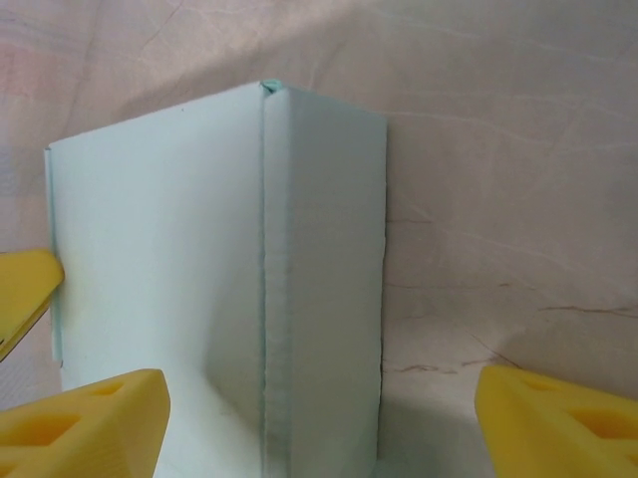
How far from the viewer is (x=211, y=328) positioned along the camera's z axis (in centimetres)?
9.9

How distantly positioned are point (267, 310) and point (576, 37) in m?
0.084

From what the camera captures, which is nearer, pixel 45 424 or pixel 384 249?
pixel 45 424

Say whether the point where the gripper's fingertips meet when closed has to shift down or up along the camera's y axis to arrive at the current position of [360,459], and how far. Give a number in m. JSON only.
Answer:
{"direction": "down", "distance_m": 0.026}

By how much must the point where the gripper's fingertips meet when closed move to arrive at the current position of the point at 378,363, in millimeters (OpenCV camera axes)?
(17, 0, 19)

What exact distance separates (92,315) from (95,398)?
9.0cm

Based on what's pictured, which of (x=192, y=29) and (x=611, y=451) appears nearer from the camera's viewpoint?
(x=611, y=451)

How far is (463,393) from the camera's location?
99 mm

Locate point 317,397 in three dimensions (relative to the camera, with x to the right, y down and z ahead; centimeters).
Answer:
(0.1, 3.6, 9.0)

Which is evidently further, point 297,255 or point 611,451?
point 297,255

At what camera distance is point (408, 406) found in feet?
0.359

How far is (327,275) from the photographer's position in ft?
0.295

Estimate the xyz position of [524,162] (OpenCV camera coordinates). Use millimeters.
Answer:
(46, -17, 86)

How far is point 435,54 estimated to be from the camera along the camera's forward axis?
97mm

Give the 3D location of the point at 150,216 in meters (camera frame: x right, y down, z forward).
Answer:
(-0.049, -0.007, 0.116)

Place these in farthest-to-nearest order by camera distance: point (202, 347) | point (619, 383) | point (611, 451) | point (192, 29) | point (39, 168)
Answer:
point (39, 168), point (192, 29), point (202, 347), point (619, 383), point (611, 451)

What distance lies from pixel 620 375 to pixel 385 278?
56mm

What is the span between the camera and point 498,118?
8.9 centimetres

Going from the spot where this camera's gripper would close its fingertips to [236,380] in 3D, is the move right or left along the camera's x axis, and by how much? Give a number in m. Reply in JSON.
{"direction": "left", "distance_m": 0.020}

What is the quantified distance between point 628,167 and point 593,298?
0.026 meters

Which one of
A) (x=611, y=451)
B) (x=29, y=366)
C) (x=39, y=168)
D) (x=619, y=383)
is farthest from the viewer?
(x=29, y=366)

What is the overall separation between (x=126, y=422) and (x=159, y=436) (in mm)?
18

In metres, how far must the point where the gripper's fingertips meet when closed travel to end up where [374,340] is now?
0.023

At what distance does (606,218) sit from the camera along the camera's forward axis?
3.03 inches

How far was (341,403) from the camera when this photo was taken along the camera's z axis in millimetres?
98

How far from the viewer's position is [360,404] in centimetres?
10.6
